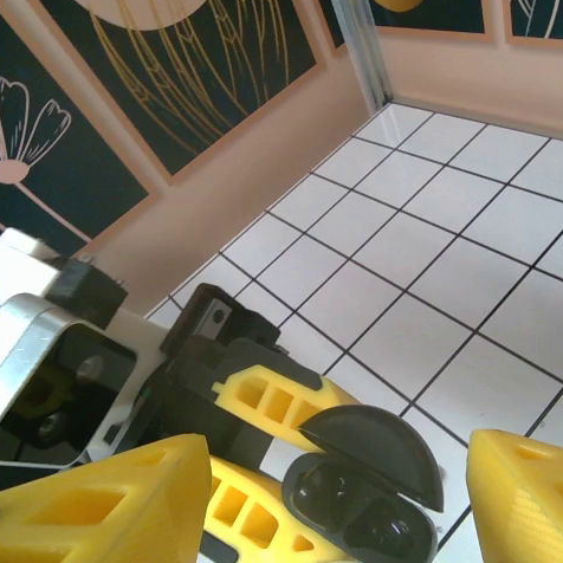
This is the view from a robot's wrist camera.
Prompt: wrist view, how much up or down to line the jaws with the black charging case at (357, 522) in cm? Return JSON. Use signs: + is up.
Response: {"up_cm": -4.8}

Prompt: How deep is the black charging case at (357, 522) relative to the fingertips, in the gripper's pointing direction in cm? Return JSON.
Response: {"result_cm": 2.1}

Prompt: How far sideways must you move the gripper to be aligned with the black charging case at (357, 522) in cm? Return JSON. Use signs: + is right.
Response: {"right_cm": 0.7}

